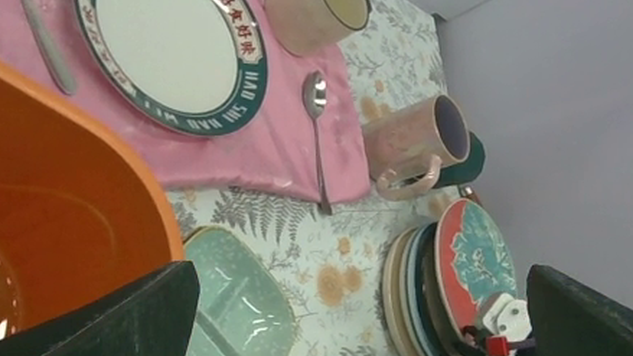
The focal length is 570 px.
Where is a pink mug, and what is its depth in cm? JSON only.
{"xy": [423, 137], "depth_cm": 65.8}
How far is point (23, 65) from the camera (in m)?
0.402
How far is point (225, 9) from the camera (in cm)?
56.8
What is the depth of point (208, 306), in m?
0.452
